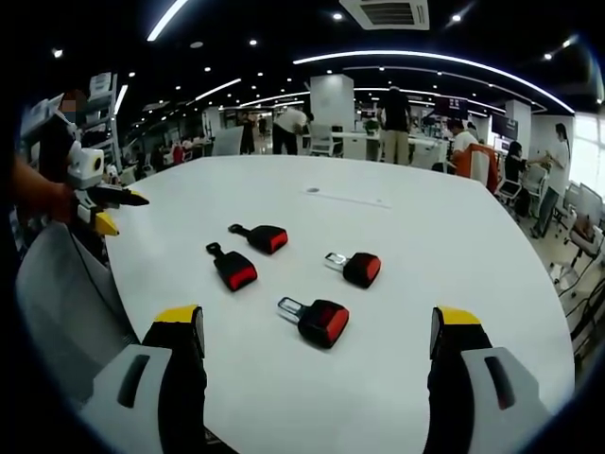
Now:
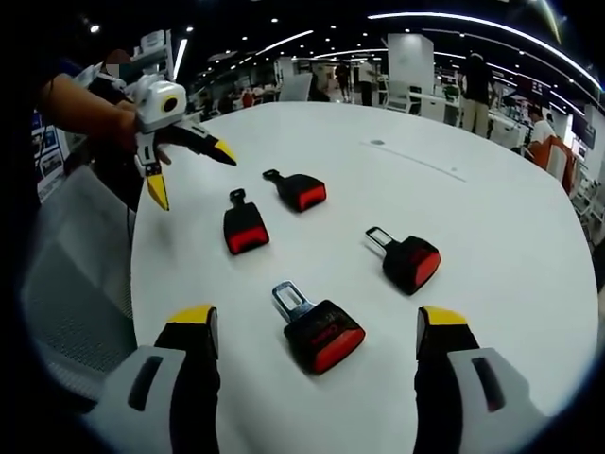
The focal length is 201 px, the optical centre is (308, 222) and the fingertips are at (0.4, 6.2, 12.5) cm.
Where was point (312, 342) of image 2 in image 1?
[320, 323]
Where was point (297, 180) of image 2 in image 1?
[261, 230]
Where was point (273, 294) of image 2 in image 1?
[279, 307]
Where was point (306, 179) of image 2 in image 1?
[269, 228]
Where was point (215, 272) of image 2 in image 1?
[222, 308]
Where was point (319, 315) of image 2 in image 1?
[317, 307]
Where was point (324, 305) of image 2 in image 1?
[317, 302]
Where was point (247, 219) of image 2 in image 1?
[237, 263]
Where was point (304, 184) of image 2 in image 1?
[270, 232]
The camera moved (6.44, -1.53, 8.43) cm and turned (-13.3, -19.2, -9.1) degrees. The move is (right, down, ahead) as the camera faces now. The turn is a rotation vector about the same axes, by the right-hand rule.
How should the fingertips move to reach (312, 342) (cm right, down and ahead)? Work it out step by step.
Same point in image 1: (320, 323)
Lens distortion: noticeable, but triangulation still works here
Corrected for the turn = (320, 323) rotated by (13.3, 19.2, 9.1) degrees = (375, 280)
Disparity in x = 375 - 312 = 63 px
Pixels from centre = 375 - 308 = 67 px
Depth = (focal length × move right - pixels from centre × move ahead) / disparity = (201 × 6.44 - 67 × 8.43) / 63 = (1294.44 - 564.81) / 63 = 729.63 / 63 = 11.6 cm
Right of the camera ≈ 0.2 cm
Down from the camera ≈ 8.0 cm
Offset = (right, down, depth) - fingertips = (0.2, 8.0, 11.6) - (0.4, 6.2, 12.5) = (-0.2, 1.8, -0.9) cm
Between the fingers? maybe
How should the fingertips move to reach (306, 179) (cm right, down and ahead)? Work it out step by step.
Same point in image 1: (269, 228)
Lens distortion: small
Corrected for the turn = (269, 228) rotated by (13.3, 19.2, 9.1) degrees = (340, 180)
Disparity in x = 340 - 306 = 34 px
Pixels from centre = 340 - 308 = 32 px
Depth = (focal length × move right - pixels from centre × move ahead) / disparity = (201 × 6.44 - 32 × 8.43) / 34 = (1294.44 - 269.76) / 34 = 1024.68 / 34 = 30.1 cm
Right of the camera = (x - centre x) × depth / focal length = (306 - 308) × 30.1 / 201 = -0.3 cm
Down from the camera = (y - centre y) × depth / focal length = (179 - 222) × 30.1 / 201 = -6.4 cm
Offset = (right, down, depth) - fingertips = (-0.3, -6.4, 30.1) - (0.4, 6.2, 12.5) = (-0.7, -12.6, 17.6) cm
Between the fingers? no
